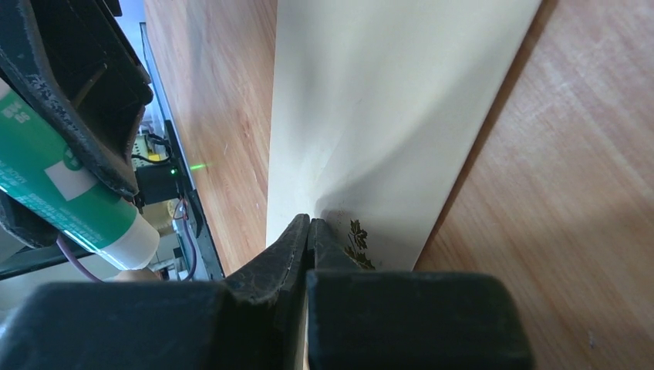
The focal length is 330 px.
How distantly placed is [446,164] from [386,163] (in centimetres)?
2.3

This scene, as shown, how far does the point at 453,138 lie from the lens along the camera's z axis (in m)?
0.083

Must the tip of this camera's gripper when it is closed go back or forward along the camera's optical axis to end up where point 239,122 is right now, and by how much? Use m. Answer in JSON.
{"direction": "forward", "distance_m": 0.082}

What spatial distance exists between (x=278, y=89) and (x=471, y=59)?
0.347 ft

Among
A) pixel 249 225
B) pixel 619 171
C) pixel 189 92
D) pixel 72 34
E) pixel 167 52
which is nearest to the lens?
pixel 619 171

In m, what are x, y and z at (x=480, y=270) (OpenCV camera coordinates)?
(0.041, 0.023, 0.086)

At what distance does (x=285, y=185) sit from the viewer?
178 mm

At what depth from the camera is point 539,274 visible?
0.072 m

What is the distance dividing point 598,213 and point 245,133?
200 millimetres

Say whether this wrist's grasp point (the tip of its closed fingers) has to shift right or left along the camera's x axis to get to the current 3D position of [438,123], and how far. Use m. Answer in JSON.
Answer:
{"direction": "right", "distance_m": 0.036}

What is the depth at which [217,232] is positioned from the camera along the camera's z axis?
41.0 cm

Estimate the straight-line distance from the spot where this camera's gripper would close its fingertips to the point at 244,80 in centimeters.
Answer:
10.9

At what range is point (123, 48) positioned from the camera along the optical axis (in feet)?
0.486

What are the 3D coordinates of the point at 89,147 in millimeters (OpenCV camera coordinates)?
(-67, -10, 93)

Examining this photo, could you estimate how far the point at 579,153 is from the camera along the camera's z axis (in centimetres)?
6.1

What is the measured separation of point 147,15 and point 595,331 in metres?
0.628

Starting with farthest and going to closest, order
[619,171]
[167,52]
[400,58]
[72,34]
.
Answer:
[167,52], [72,34], [400,58], [619,171]

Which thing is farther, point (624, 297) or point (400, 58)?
point (400, 58)

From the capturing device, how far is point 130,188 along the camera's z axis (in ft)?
0.328

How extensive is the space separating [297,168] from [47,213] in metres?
0.097

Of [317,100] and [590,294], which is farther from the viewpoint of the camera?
[317,100]

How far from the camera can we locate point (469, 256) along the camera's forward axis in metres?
0.088

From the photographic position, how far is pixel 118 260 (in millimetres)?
110

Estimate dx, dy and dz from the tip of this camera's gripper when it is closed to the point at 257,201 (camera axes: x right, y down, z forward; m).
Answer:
(-0.042, -0.005, 0.089)

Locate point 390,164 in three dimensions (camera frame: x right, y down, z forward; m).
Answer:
(0.021, -0.006, 0.104)

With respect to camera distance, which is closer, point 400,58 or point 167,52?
point 400,58
